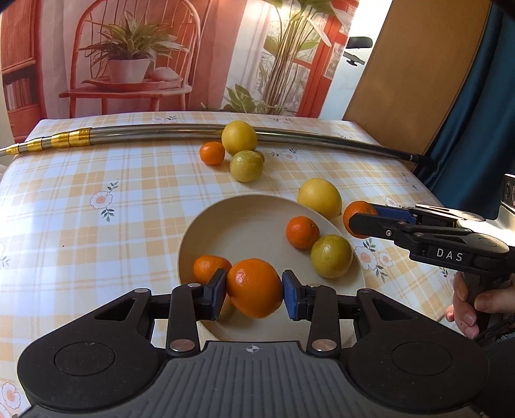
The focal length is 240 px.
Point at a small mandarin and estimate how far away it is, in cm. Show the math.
Location: (211, 153)
Endpoints: (199, 153), (225, 153)
Size in the image = 225 - 199 = 26 px
Real size ~ 3.8 cm
Distance = focal length * real size / size in the image = 240 * 3.8 / 26 = 35.1 cm
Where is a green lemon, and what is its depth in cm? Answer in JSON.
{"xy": [246, 166], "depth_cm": 32.3}
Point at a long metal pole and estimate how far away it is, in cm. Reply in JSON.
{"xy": [144, 131], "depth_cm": 35.0}
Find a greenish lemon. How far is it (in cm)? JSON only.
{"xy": [331, 255], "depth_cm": 23.6}
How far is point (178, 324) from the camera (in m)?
0.069
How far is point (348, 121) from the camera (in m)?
0.749
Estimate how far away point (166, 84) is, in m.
0.657
